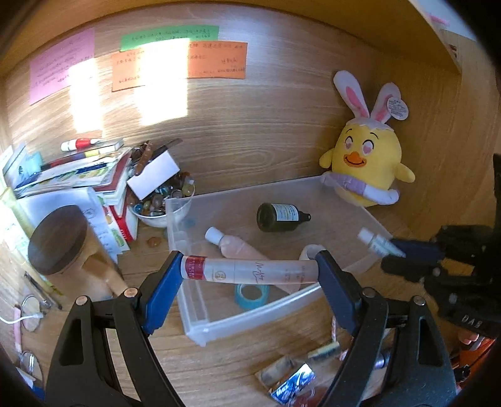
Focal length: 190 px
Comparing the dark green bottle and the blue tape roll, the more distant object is the dark green bottle.
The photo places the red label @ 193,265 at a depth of 10.4 cm.
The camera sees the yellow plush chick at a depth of 29.2 cm.
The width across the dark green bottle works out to 3.8 cm.
